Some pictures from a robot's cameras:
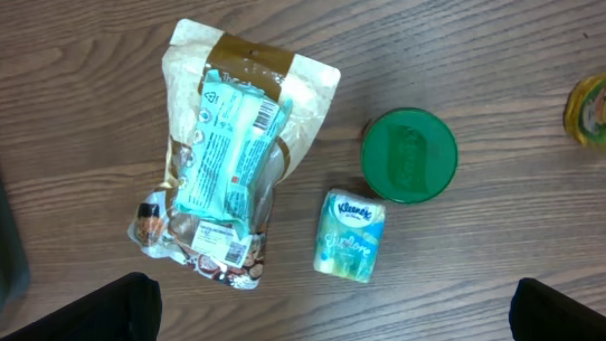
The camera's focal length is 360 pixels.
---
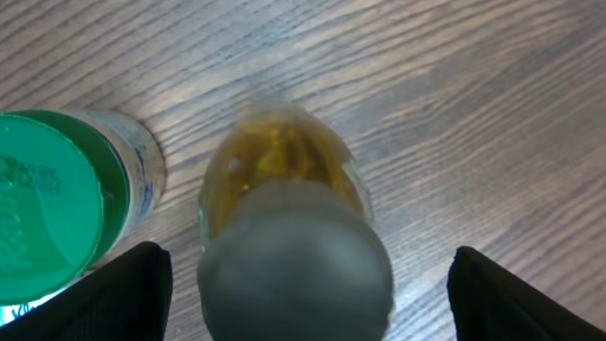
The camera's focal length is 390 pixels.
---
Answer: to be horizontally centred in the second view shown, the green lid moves right.
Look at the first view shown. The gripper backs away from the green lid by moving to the left.
